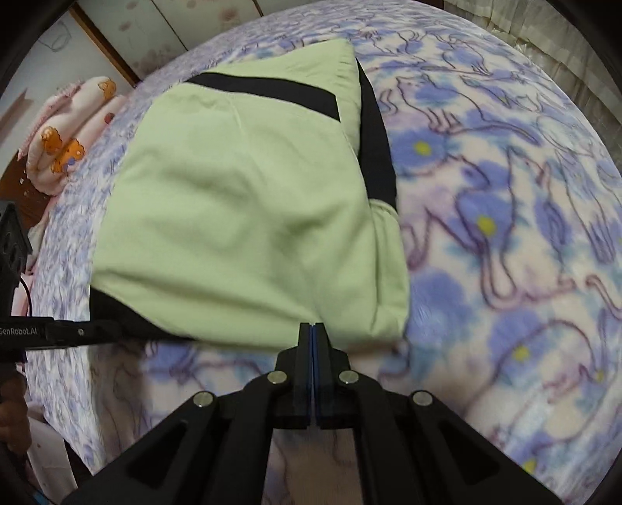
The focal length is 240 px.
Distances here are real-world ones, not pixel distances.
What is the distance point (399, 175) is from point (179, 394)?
0.215 metres

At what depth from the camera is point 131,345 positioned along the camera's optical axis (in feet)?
0.526

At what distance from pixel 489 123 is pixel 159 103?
1.169ft

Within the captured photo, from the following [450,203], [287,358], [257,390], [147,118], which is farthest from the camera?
[147,118]

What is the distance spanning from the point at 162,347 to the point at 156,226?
3.61 inches

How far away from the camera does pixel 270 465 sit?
10.4 centimetres

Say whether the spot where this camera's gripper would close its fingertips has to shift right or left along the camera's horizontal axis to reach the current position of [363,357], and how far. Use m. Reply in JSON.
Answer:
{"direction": "right", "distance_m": 0.026}

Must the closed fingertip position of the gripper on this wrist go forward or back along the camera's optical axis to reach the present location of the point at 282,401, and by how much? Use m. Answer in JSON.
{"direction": "back", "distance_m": 0.059}

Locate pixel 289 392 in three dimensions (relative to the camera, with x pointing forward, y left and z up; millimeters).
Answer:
(73, 8, -43)

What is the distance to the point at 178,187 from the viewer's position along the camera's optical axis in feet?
0.483

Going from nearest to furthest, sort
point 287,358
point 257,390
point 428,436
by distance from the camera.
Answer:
1. point 428,436
2. point 257,390
3. point 287,358

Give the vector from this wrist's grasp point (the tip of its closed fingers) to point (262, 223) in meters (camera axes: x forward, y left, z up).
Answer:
(0.000, 0.029, 0.061)

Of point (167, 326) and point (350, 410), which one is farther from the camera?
point (167, 326)

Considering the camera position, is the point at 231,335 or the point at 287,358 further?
the point at 231,335

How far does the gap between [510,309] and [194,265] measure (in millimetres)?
187

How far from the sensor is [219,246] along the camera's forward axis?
13.3 cm

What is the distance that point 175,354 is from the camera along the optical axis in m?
0.144

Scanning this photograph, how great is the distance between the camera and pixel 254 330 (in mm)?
126

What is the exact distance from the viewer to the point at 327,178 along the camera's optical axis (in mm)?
128

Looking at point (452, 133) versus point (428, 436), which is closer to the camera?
point (428, 436)

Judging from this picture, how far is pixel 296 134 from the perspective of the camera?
14.1 centimetres

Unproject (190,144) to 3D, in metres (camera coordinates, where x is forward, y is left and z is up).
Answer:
(0.153, 0.097, 0.098)

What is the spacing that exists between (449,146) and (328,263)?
0.126m

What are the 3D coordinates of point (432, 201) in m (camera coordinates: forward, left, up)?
(0.128, -0.074, 0.040)

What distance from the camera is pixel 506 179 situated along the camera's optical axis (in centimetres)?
11.5

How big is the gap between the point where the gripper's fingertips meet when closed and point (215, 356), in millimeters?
67

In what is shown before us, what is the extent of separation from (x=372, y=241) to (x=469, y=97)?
0.619ft
